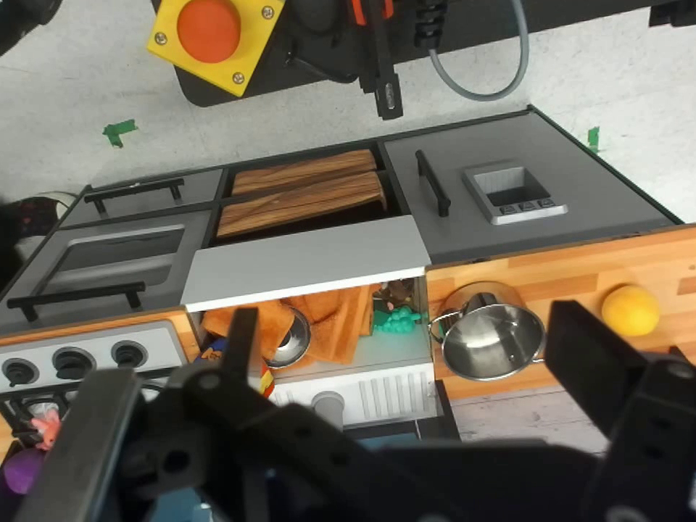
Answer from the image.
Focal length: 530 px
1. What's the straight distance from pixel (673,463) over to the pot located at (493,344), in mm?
approx 706 mm
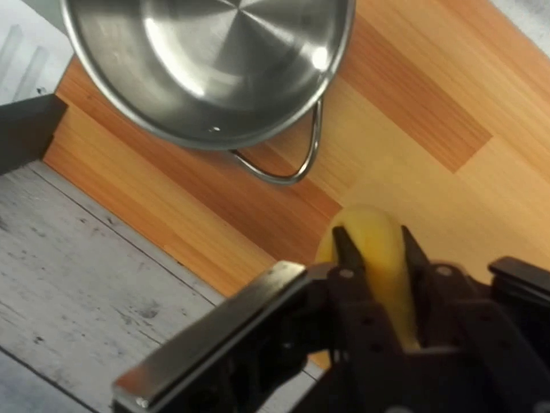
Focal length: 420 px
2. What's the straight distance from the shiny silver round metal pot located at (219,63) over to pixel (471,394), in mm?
approx 227 mm
